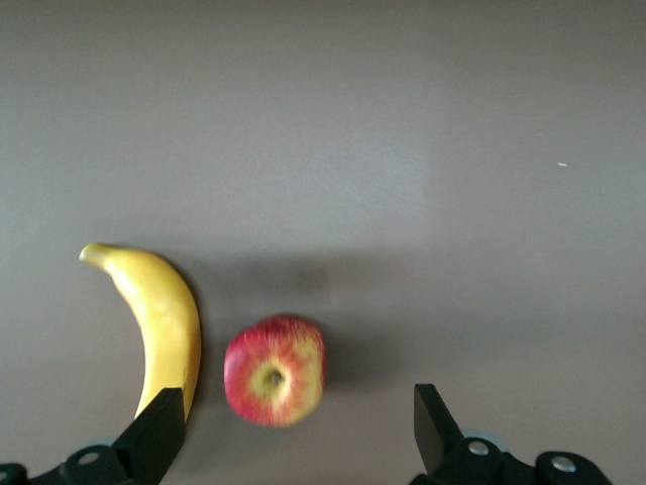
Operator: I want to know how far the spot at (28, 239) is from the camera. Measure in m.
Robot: 0.297 metres
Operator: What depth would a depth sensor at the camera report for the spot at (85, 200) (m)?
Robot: 0.296 metres
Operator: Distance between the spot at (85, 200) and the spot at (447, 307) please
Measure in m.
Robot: 0.291 metres
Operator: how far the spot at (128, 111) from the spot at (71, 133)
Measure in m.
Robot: 0.047 metres
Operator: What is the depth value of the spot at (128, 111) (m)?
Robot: 0.291 metres
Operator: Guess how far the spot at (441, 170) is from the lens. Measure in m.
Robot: 0.298 metres
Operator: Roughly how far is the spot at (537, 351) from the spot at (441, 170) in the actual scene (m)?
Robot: 0.163 metres
